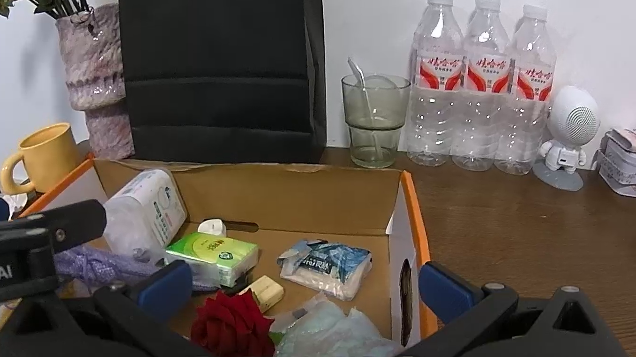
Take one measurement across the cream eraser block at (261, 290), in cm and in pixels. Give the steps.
Real size ≈ 2.3 cm
Edges: (253, 282), (275, 304)
Size in the image = sqrt((275 - 253)^2 + (304 - 282)^2) = 31 px
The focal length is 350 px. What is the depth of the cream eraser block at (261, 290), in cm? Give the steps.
Distance = focal length * real size / size in the image = 350 * 2.3 / 31 = 26.0 cm
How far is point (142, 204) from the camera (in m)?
0.267
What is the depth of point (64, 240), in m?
0.117
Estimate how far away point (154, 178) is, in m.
0.297
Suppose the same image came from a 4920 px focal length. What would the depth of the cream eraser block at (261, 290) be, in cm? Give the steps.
Distance = focal length * real size / size in the image = 4920 * 2.3 / 31 = 365.0 cm
